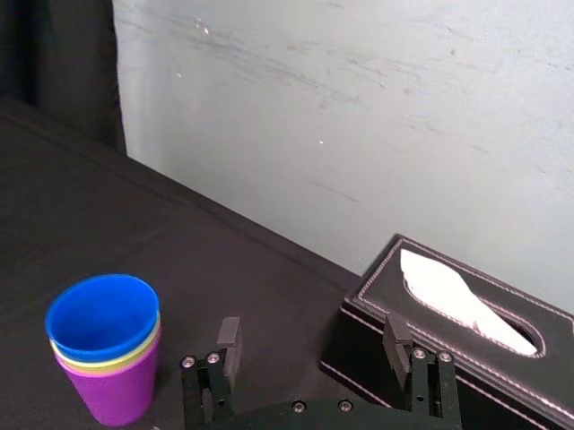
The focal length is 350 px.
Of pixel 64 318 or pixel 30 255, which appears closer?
pixel 64 318

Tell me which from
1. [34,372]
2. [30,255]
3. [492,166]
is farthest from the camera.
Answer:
[492,166]

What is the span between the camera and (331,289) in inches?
16.50

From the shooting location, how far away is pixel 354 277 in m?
0.445

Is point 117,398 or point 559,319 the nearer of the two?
point 117,398

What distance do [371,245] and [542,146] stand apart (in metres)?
0.336

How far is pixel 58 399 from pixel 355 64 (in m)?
0.596

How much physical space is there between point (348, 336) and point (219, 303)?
15.0 cm

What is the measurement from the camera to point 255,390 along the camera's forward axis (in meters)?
0.303

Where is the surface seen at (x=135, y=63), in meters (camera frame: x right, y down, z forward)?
(-0.397, -0.405, 0.900)

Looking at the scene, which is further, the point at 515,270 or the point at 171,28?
the point at 171,28

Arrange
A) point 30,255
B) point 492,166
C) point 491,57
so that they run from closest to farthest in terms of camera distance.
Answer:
point 30,255 < point 491,57 < point 492,166

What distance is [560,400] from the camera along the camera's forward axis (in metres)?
0.231

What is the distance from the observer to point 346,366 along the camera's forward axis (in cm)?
30.8

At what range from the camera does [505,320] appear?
0.959 ft

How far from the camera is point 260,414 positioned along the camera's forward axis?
0.117m

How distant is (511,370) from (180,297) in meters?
0.300

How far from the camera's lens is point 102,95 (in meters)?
0.815

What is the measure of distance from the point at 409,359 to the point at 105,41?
0.899 metres

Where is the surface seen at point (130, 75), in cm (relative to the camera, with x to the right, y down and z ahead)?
(-42.5, -38.5, 93.0)

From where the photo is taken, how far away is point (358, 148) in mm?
655

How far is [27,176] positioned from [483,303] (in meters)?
0.604

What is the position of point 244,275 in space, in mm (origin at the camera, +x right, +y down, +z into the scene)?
(-54, 65, 416)
